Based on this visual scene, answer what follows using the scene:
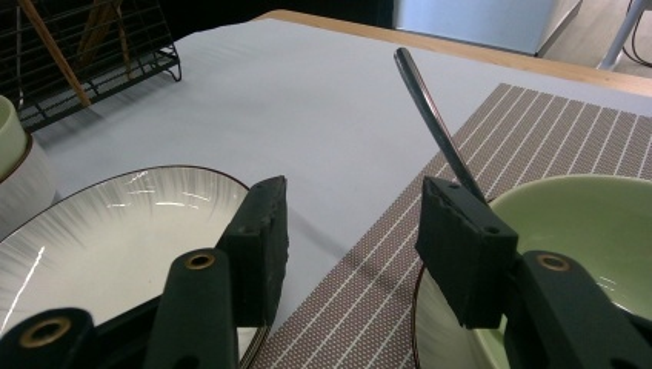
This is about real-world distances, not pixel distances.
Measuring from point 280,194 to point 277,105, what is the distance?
11.09 inches

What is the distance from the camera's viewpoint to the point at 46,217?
218 mm

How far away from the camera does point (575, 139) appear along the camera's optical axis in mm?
271

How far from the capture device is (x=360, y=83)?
1.223 feet

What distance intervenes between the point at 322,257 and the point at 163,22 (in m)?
0.34

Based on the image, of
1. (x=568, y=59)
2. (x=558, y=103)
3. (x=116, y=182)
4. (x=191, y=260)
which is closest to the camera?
(x=191, y=260)

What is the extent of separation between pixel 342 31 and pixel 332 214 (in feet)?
1.23

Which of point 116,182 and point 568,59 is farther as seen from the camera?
point 568,59

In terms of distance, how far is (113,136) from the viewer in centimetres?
35.0

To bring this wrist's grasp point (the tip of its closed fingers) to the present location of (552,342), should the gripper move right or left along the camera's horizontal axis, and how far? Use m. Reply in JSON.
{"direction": "right", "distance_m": 0.027}

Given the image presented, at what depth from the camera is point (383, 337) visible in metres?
0.18

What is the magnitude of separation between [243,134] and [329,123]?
85 millimetres

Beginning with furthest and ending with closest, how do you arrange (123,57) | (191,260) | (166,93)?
(166,93), (123,57), (191,260)

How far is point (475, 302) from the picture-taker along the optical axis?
7.1cm

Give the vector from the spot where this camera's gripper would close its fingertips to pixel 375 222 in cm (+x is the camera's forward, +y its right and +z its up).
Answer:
(12.1, 2.7, -2.0)

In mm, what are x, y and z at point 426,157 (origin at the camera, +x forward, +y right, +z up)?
(275, 84, 21)

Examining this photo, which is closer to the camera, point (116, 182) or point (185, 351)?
point (185, 351)

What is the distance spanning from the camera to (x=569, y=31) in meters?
1.80

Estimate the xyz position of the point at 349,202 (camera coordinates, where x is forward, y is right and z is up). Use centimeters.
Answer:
(25.0, 1.9, -1.4)

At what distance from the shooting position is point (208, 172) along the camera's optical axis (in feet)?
0.76

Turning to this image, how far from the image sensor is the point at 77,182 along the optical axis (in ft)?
0.99

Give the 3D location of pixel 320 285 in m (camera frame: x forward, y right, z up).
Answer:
(0.204, -0.003, -0.062)

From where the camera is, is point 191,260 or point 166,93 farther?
point 166,93

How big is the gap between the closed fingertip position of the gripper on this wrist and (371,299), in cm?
10.3

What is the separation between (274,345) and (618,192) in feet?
0.59

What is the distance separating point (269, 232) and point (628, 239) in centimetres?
16.6

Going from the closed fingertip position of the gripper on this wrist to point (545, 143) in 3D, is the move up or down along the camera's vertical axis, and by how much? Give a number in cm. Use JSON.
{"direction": "up", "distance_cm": 3.9}
